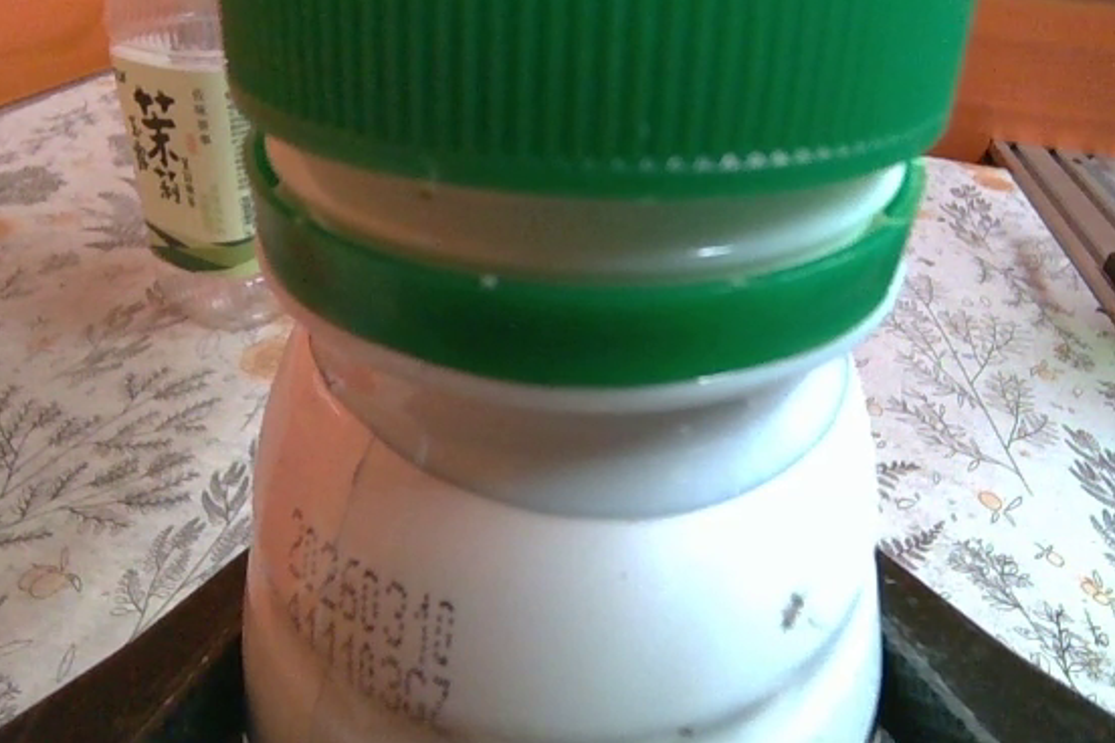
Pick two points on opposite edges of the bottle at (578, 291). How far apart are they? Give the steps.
Real span ≈ 4.7 cm
Edge pixels: (277, 291), (895, 291)
Span in the image = 895 - 277 = 618 px
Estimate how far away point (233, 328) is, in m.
0.346
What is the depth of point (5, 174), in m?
0.463
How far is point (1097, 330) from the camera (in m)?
0.399
